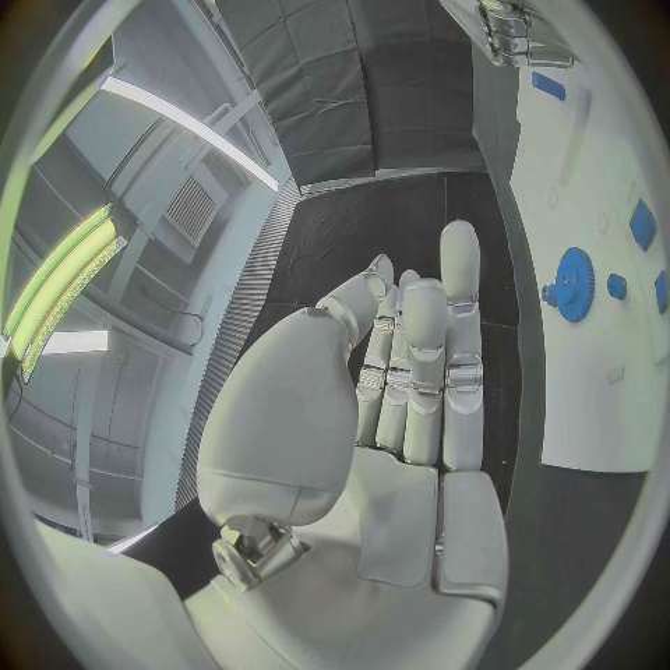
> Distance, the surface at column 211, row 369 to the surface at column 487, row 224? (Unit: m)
1.96m
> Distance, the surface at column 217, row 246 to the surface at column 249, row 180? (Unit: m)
0.85m
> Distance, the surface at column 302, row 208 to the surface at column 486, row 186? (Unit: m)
1.26m
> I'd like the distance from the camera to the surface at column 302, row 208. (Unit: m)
1.33m
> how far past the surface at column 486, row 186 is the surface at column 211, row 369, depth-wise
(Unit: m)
0.57m
